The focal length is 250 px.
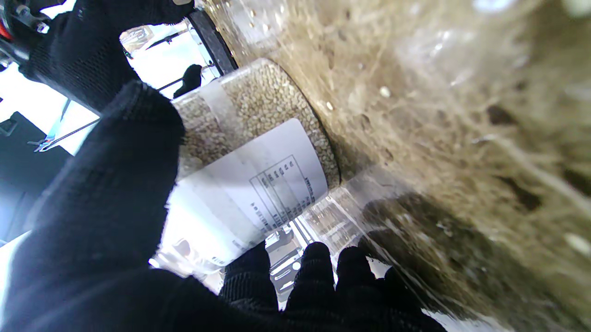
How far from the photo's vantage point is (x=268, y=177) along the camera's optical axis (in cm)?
9.9

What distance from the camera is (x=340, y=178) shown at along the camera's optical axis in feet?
0.393

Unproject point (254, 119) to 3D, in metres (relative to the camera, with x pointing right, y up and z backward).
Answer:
(-0.017, 0.020, -0.098)

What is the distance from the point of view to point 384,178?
8.5 cm

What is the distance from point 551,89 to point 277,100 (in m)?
0.083

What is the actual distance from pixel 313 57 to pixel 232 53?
0.120 metres

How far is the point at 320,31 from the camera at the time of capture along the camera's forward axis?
0.070m

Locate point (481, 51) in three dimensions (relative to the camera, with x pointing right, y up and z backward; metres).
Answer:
(0.027, 0.018, -0.037)

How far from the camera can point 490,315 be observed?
74 millimetres

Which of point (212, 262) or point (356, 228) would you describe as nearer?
point (212, 262)

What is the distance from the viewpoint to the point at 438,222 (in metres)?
0.071

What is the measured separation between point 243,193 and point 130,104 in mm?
47

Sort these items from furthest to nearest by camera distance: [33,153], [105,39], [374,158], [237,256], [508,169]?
[33,153] → [105,39] → [237,256] → [374,158] → [508,169]

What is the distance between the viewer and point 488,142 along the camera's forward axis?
4.5 cm

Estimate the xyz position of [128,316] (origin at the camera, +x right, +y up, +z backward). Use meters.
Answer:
(-0.031, -0.026, -0.045)

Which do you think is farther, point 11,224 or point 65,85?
point 11,224

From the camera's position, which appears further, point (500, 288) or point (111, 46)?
point (111, 46)

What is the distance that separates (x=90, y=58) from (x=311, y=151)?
0.183 meters

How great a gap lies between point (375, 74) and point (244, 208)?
2.61 inches

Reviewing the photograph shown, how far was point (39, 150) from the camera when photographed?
2.314 metres

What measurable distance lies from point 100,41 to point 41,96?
3.139 metres

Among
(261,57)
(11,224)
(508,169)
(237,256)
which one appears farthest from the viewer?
(11,224)

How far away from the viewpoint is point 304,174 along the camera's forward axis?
105 millimetres
